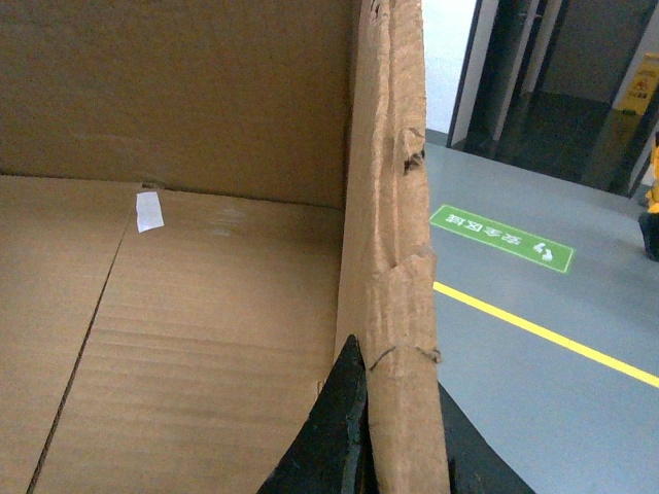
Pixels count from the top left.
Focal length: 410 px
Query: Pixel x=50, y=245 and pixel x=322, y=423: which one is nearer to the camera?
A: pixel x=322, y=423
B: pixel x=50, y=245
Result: A
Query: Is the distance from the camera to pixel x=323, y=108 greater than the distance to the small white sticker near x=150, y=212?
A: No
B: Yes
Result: A
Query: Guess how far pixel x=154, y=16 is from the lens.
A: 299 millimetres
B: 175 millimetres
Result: B
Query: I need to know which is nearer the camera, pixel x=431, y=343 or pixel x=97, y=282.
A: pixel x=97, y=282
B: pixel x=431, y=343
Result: B
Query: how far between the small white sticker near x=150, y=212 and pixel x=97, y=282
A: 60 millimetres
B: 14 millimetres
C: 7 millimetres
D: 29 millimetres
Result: A
